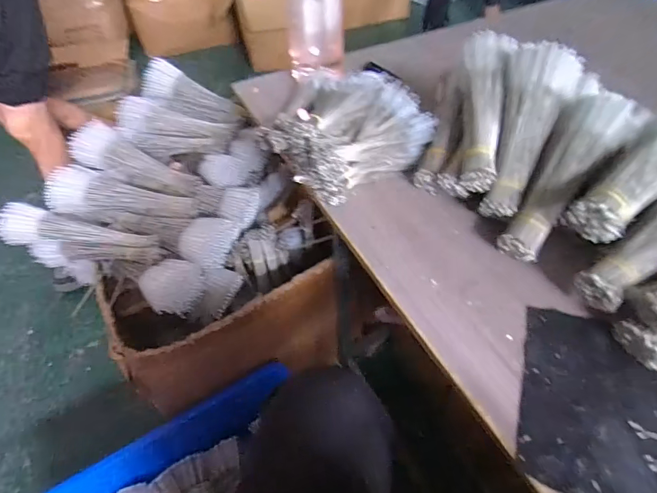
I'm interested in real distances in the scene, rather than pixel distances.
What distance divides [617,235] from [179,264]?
69.9 centimetres

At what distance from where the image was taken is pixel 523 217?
533 mm

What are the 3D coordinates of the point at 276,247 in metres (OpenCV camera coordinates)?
(-0.113, 0.003, 0.917)

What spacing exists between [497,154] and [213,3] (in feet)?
7.94

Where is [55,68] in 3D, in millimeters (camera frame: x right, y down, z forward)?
(-1045, -683, 1615)

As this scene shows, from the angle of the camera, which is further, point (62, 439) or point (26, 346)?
point (26, 346)

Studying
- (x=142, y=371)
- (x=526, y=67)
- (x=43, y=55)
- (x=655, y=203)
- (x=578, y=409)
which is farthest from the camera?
(x=43, y=55)

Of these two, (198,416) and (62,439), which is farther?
(62,439)

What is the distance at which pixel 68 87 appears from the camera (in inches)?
63.34

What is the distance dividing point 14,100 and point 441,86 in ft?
3.44

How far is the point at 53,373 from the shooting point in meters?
1.22

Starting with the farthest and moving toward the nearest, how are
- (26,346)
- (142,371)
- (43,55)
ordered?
(26,346) → (43,55) → (142,371)

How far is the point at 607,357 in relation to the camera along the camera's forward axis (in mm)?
457

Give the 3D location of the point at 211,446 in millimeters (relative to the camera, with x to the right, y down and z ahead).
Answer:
(-258, 443, 924)

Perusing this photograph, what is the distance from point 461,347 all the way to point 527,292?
12.1cm

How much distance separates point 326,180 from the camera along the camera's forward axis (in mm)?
617

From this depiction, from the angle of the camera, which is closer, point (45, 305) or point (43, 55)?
point (43, 55)

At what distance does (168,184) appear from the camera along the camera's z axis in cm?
96.7

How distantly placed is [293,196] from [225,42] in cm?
191.6

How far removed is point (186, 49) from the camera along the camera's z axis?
2524mm

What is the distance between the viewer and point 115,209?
90.4 cm

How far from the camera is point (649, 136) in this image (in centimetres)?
51.2

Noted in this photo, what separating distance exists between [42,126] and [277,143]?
0.89m
